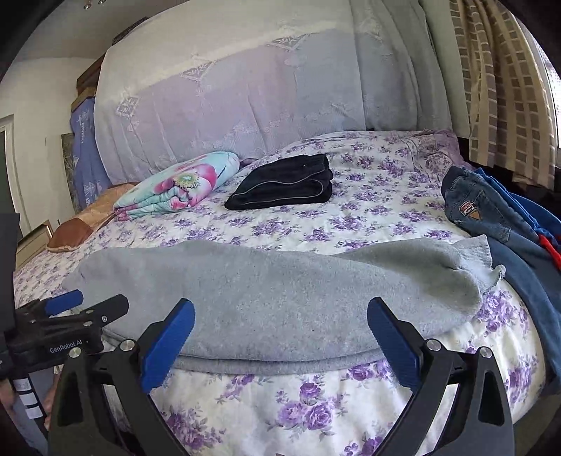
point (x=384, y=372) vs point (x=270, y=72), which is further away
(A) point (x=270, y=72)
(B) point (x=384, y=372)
A
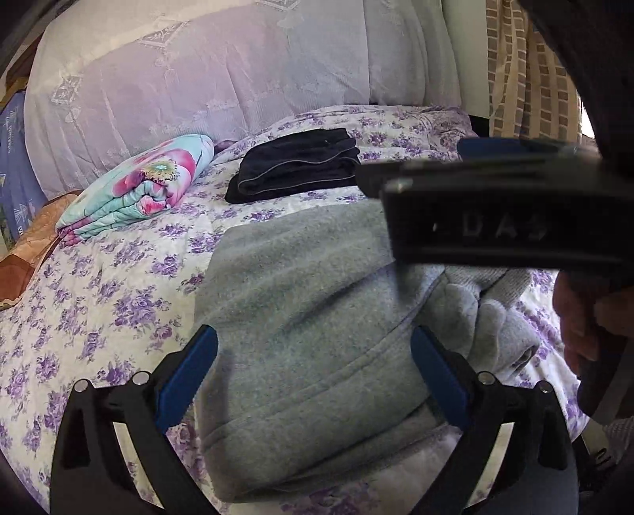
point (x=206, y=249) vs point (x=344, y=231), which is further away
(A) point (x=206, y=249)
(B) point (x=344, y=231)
A
